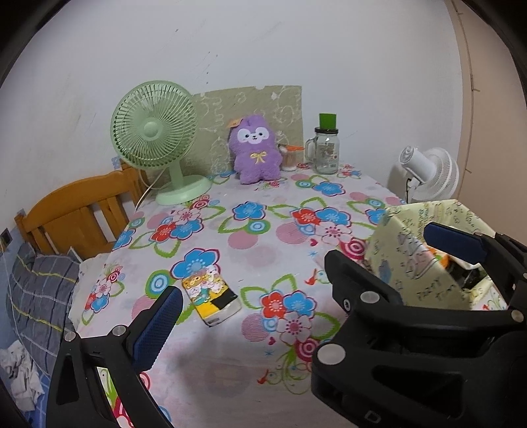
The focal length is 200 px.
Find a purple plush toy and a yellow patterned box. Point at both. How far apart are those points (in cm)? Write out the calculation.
Purple plush toy: pixel (251, 142), depth: about 53.2 cm
Yellow patterned box: pixel (398, 254), depth: about 19.7 cm
Offset across the image: about 33.6 cm
Depth offset = 53.2 - 19.7 = 33.5 cm
Distance = sqrt(offset across the image^2 + depth offset^2) = sqrt(33.6^2 + 33.5^2) = 47.4 cm
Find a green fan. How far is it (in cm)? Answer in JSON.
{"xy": [154, 122], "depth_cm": 33.9}
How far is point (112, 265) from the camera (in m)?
0.31
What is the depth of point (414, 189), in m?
0.67
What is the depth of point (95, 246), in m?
0.66
